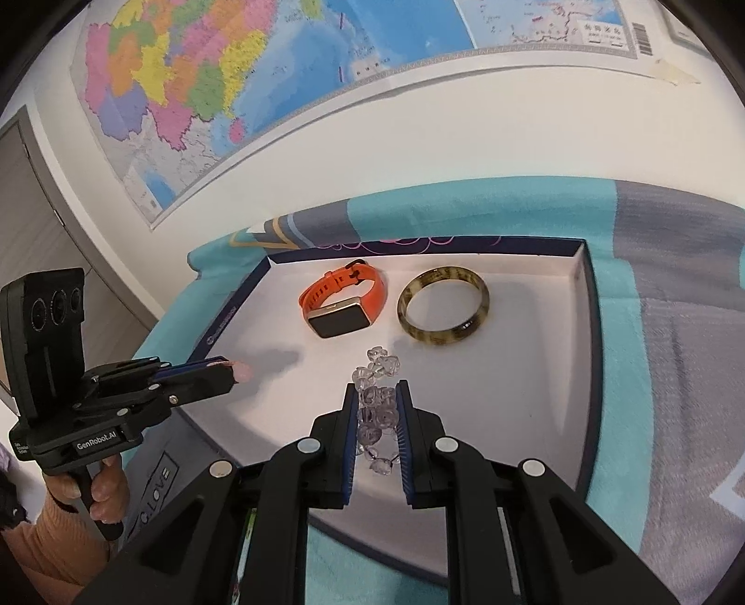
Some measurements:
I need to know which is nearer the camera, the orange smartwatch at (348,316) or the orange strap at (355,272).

orange smartwatch

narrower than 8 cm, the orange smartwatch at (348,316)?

Yes

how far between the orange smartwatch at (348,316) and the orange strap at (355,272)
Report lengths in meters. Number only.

0.050

